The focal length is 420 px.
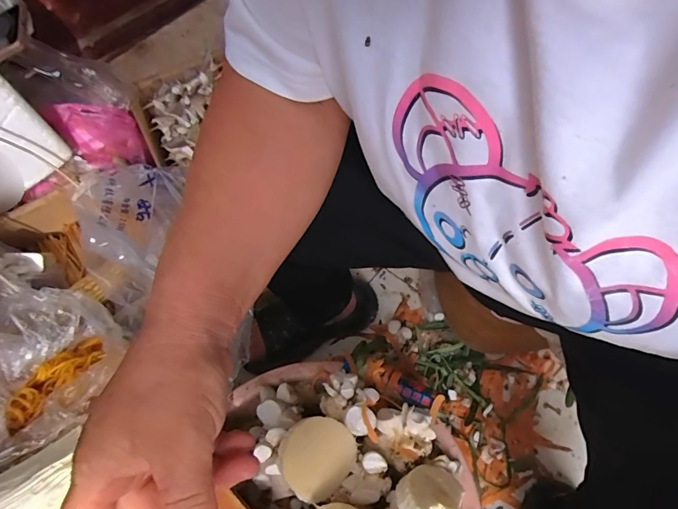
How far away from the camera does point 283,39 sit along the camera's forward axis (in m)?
0.274

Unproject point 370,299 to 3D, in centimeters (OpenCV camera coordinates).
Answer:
(6.0, 8.4, 75.5)

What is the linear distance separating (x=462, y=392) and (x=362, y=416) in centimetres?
27.2

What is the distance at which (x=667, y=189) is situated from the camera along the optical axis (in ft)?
0.485

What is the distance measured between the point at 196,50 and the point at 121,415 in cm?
126.0

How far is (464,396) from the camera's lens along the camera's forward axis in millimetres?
661

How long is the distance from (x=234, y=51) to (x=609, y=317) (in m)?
0.285

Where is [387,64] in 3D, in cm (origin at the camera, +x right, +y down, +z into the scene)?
(2.5, -9.4, 21.5)

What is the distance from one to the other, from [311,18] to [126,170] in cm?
42.3

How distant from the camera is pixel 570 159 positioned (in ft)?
0.526

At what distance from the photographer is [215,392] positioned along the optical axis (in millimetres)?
215

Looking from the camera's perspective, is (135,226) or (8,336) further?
(135,226)

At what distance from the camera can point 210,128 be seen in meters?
0.297

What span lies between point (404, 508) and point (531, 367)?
38.7 centimetres

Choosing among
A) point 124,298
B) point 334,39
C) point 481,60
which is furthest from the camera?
point 124,298

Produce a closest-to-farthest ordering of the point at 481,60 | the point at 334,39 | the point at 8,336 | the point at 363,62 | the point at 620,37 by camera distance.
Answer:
the point at 620,37
the point at 481,60
the point at 363,62
the point at 334,39
the point at 8,336

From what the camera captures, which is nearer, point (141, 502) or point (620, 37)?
point (620, 37)

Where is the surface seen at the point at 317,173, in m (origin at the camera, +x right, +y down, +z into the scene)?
(-0.014, -0.059, 0.320)

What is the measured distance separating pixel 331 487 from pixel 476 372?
34.3 centimetres

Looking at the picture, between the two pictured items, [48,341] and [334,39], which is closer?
[334,39]

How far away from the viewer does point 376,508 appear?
0.440 metres

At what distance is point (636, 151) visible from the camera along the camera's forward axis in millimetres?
146

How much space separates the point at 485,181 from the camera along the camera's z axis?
0.201 metres
